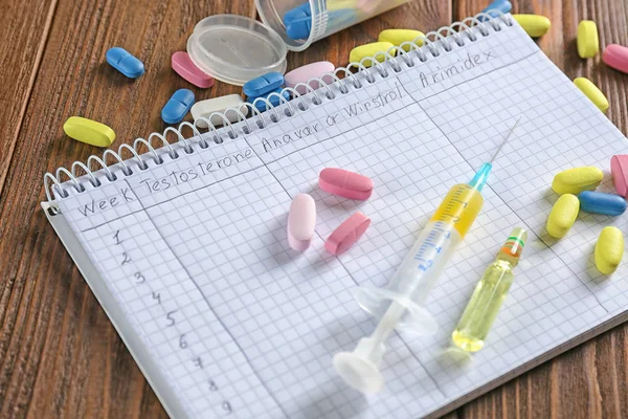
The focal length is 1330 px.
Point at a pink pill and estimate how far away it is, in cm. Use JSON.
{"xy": [301, 222], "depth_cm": 52.3}
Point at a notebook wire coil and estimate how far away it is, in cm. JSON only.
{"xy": [273, 116], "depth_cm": 56.7}
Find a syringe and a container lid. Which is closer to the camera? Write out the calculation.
Syringe: at (413, 282), depth ≈ 50.6 cm
Container lid: at (236, 48), depth ≈ 60.8 cm
Depths: 50.6 < 60.8
Closer to the camera: syringe
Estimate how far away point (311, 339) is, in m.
0.50
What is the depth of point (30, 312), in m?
0.51
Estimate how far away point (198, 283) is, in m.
0.51
